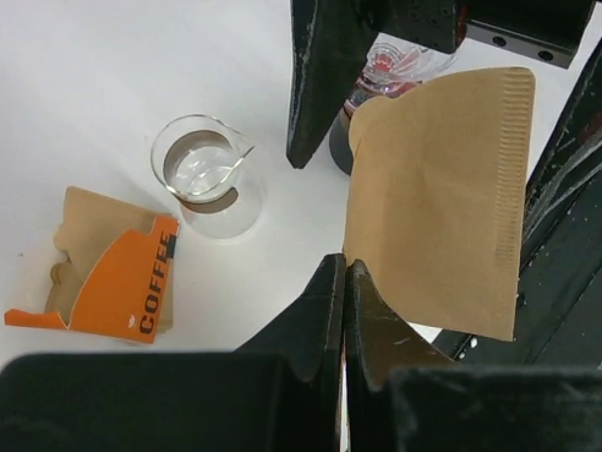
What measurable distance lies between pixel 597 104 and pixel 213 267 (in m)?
0.428

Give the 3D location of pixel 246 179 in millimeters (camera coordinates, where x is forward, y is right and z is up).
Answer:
(534, -59, 52)

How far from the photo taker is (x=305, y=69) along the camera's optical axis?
0.601ft

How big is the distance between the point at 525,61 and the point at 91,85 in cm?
52.3

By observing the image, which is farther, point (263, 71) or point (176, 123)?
point (263, 71)

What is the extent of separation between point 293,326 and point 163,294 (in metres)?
0.428

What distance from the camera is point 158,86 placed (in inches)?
22.40

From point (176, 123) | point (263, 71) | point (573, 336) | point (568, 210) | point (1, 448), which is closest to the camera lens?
point (1, 448)

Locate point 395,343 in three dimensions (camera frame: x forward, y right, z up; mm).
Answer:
(82, 16, -20)

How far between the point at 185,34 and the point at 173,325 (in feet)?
1.129

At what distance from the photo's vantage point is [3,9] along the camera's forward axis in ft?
1.979

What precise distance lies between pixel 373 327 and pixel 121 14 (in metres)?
0.624

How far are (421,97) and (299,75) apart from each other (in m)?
0.065

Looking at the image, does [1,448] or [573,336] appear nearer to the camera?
[1,448]

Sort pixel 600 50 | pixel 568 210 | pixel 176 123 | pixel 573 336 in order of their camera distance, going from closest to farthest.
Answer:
pixel 600 50, pixel 176 123, pixel 573 336, pixel 568 210

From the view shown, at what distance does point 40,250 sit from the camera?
42.3 cm

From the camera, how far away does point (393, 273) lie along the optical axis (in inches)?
6.35

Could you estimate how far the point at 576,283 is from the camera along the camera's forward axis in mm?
488

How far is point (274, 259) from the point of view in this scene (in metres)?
0.512

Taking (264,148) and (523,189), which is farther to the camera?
(264,148)

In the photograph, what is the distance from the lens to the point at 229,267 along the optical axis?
511 mm

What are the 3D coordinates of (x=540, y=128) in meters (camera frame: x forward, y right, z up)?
(0.539, 0.282, 0.116)

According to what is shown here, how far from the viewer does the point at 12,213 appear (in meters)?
0.536
